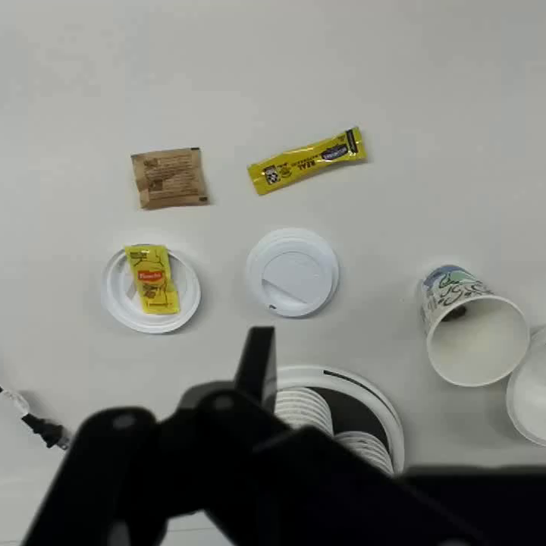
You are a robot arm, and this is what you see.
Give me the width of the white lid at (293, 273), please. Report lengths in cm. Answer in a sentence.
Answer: A grasp on the white lid at (293, 273) requires a jaw opening of about 9.0 cm.
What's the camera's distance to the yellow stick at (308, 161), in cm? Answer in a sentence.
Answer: The distance between the lens and the yellow stick at (308, 161) is 51.5 cm.
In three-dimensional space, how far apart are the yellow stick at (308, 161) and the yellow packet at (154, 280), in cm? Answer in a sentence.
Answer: The segment joining the yellow stick at (308, 161) and the yellow packet at (154, 280) has a length of 18.7 cm.
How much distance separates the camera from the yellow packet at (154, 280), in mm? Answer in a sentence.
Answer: The depth of the yellow packet at (154, 280) is 538 mm.
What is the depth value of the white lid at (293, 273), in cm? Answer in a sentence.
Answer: The white lid at (293, 273) sits 53.7 cm from the camera.
